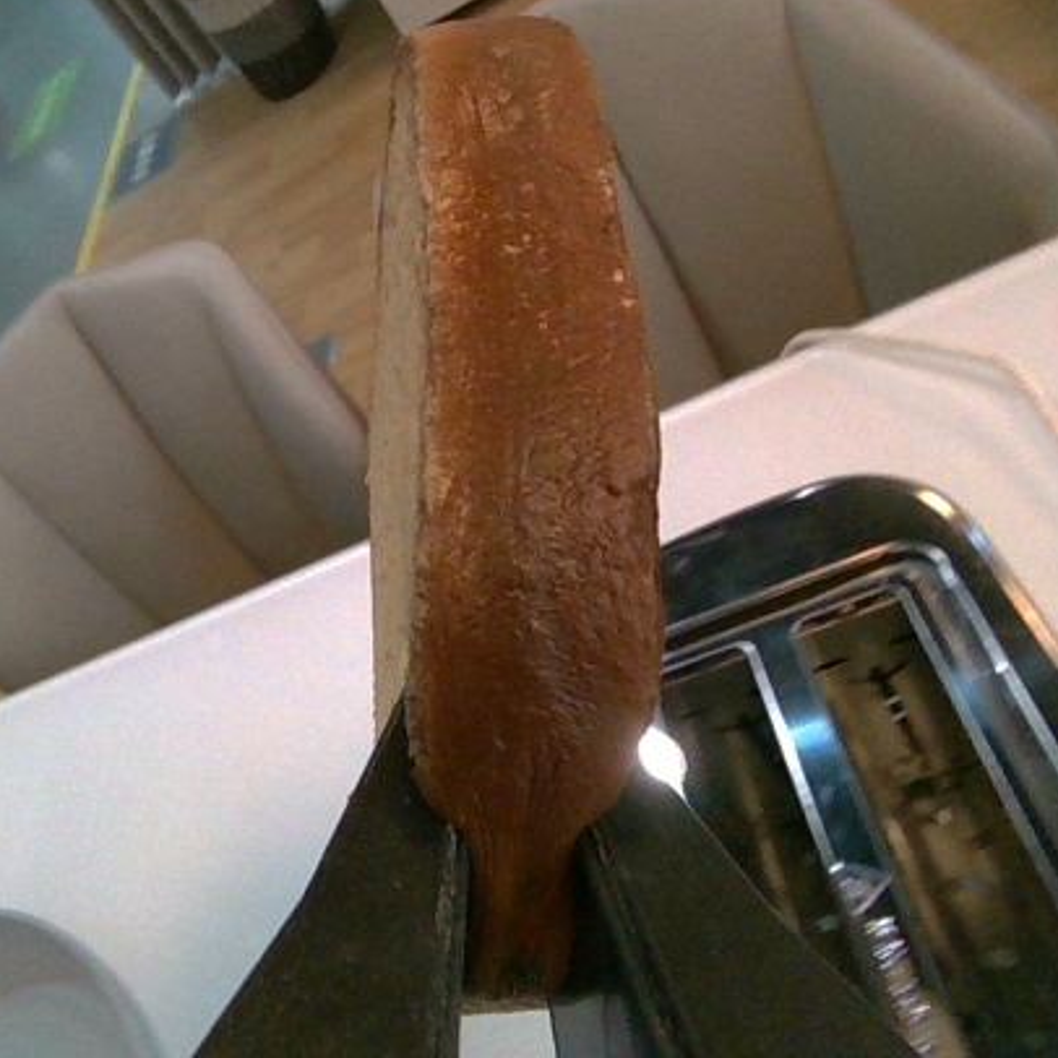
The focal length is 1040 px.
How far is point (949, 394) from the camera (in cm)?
60.3
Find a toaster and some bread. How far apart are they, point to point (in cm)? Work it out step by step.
Toaster: pixel (905, 720), depth ≈ 39.4 cm
Bread: pixel (519, 459), depth ≈ 7.7 cm
Gap in the image plane ≈ 20.9 cm
Depth gap = 39.4 − 7.7 = 31.7 cm
Straight-line distance = √(gap in the image plane² + depth gap²) = √(20.9² + 31.7²) = 38.0 cm
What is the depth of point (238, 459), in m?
0.97
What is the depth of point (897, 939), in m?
0.28
